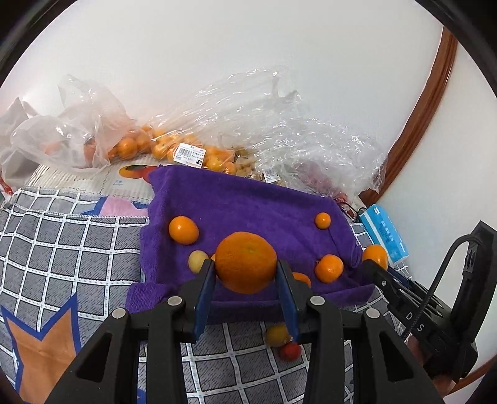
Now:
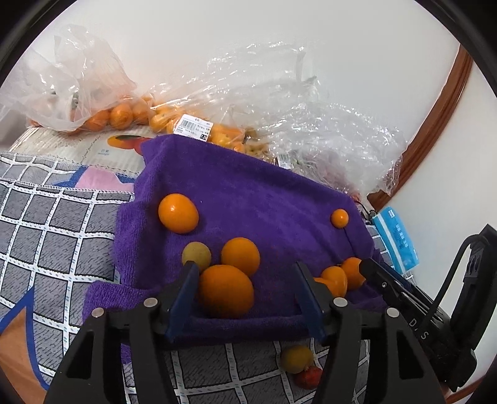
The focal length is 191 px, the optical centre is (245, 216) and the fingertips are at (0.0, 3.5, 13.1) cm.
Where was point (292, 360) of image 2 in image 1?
[274, 335]
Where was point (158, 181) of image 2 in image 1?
[166, 207]
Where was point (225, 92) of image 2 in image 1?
[214, 120]
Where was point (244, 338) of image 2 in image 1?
[237, 320]
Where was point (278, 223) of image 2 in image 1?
[264, 230]
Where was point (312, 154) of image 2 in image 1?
[293, 167]
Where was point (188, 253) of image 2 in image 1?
[193, 259]
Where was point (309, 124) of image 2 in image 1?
[289, 140]
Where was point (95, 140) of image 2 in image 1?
[108, 172]
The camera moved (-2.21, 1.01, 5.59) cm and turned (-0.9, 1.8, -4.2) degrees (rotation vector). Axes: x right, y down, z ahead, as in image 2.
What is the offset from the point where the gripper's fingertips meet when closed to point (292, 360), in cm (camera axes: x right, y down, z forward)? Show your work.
Match in image 1: (274, 335)
Lens distortion: too large to triangulate
Estimated depth ~ 11.3 cm
Right of the camera ~ 3.6 cm
Down from the camera ~ 11.1 cm
From the fingertips = (right, down, depth) - fingertips = (3.6, 11.1, 11.3) - (0.0, 3.5, 13.1) = (3.6, 7.6, -1.8) cm
Between the fingers? no
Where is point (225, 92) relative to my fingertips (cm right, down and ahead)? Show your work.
Match in image 1: (214, 120)
Lens distortion: too large to triangulate
Estimated depth ~ 25.1 cm
Right of the camera ~ -3.0 cm
Down from the camera ~ -19.1 cm
From the fingertips = (right, down, depth) - fingertips = (-3.0, -19.1, 25.1) - (0.0, 3.5, 13.1) = (-3.0, -22.6, 12.0) cm
Between the fingers? no
